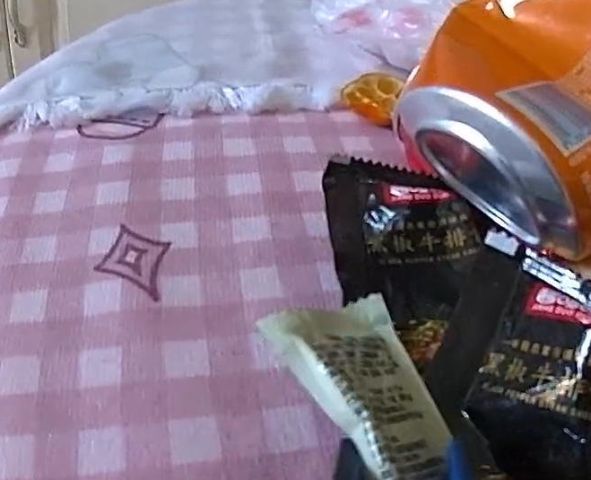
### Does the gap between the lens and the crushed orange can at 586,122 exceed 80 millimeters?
Yep

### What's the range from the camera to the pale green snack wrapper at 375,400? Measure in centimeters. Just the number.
11.0

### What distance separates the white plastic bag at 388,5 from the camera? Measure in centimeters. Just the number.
26.3

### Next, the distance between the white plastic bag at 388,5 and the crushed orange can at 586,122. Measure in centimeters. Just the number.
16.6

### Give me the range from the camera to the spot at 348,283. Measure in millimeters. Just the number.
150

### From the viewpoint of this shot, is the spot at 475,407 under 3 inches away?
Nope

